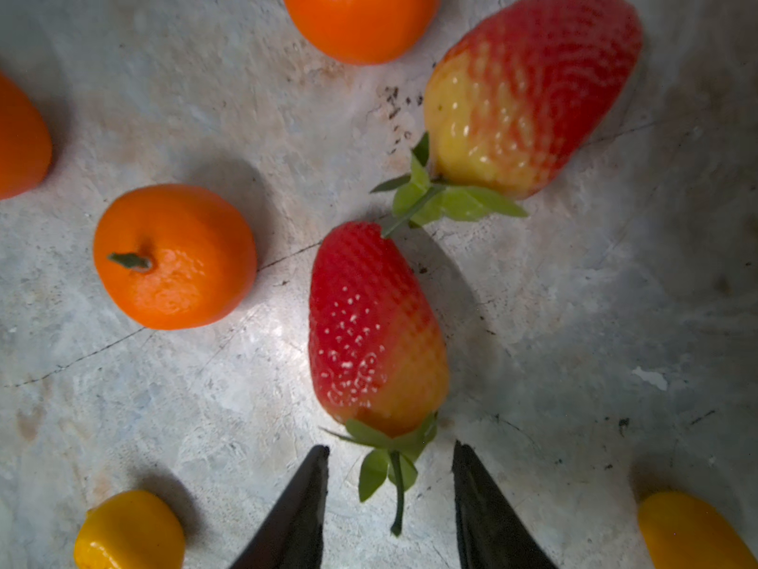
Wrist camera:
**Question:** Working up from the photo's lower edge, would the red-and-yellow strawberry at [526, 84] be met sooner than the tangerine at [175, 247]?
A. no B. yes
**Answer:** A

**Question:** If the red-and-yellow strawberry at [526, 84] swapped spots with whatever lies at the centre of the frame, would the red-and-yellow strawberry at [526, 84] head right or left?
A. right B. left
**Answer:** B

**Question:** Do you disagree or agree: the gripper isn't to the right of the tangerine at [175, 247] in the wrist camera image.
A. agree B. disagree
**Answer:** B

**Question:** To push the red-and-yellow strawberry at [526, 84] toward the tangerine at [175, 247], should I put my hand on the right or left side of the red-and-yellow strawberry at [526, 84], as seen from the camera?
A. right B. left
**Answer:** A

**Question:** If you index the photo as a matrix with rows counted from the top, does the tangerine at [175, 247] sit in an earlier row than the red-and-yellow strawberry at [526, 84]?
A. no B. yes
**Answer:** A

